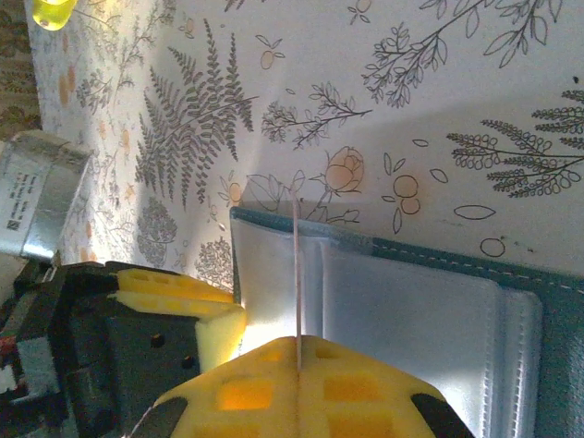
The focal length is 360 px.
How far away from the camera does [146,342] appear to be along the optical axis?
0.465 feet

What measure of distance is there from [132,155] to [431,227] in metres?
0.25

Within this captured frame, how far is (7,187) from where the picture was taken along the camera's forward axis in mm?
120

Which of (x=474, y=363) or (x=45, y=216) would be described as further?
(x=45, y=216)

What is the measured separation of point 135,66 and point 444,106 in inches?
9.30

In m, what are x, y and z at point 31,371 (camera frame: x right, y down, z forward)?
(-0.087, 0.051, 0.119)

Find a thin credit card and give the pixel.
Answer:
(297, 266)

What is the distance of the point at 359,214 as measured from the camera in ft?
0.44

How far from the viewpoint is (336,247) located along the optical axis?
0.13 metres

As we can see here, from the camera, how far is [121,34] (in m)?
0.27

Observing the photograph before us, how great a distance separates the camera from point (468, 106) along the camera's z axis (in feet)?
0.34

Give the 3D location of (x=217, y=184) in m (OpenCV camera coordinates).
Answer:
(-0.041, -0.019, 0.201)

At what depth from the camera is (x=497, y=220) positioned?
0.10 metres

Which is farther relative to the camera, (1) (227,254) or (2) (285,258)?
(1) (227,254)

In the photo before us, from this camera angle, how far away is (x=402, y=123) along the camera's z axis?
11.7cm

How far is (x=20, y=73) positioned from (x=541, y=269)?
2.338ft

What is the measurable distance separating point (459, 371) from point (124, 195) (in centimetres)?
29.1

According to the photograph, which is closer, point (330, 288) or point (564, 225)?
point (564, 225)
